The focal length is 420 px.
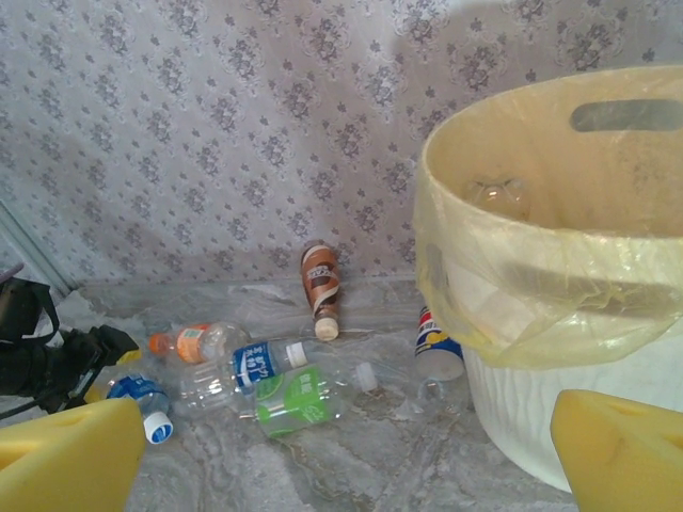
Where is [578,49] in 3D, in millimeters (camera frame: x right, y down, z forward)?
(260, -228, 454)

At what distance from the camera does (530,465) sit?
1.262 feet

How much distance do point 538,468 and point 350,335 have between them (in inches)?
11.34

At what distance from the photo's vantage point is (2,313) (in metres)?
0.43

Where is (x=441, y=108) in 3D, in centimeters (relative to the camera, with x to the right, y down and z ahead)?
(12.4, -18.8, 52.5)

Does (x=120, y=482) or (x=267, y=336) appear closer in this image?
(x=120, y=482)

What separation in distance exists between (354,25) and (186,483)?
1.863 ft

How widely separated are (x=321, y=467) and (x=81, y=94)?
2.077 ft

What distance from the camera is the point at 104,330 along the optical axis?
1.796 ft

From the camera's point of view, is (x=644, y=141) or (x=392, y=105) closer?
(x=644, y=141)

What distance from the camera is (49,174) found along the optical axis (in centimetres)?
74.5

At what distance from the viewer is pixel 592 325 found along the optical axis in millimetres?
222

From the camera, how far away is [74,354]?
509mm

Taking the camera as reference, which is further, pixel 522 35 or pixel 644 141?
pixel 522 35

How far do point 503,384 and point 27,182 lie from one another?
87.6 centimetres

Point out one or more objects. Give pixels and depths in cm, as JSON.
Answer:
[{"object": "bin", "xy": [535, 416], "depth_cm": 32.4}]

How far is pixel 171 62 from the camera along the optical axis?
56.7 cm

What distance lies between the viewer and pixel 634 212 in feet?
1.34
